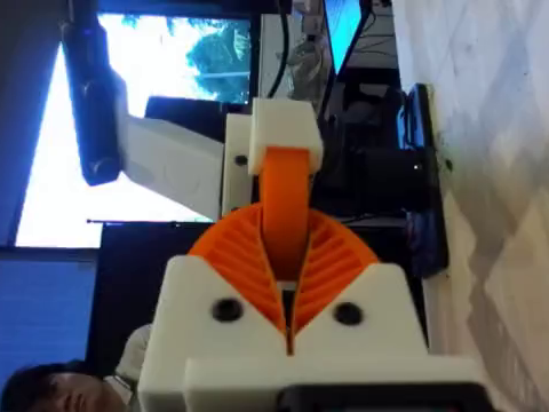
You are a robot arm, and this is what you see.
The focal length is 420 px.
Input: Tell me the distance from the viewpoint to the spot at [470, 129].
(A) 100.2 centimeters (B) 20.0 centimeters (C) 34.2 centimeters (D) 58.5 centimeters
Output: C
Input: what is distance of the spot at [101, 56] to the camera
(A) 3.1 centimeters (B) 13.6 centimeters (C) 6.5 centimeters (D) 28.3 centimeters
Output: D
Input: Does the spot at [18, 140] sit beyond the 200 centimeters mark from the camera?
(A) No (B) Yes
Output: B
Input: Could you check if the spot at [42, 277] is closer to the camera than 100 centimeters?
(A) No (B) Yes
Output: A
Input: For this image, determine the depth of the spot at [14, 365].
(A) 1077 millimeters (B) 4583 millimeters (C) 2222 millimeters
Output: C
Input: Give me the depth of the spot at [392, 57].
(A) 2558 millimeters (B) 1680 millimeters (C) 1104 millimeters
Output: A
